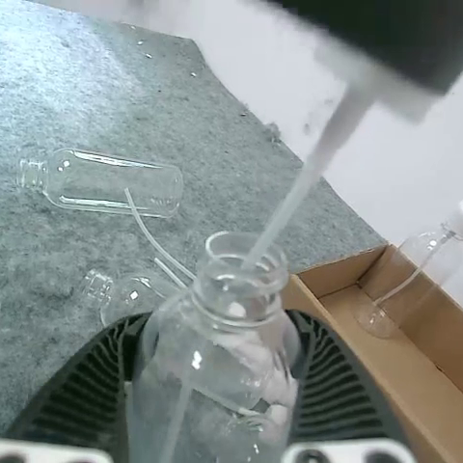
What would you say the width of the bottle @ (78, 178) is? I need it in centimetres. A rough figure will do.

About 4 centimetres

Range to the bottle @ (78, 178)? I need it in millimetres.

About 306 millimetres

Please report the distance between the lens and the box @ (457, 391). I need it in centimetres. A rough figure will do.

About 35 centimetres

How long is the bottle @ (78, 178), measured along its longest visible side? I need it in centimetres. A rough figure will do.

About 12 centimetres

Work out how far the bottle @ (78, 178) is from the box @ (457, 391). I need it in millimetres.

About 335 millimetres

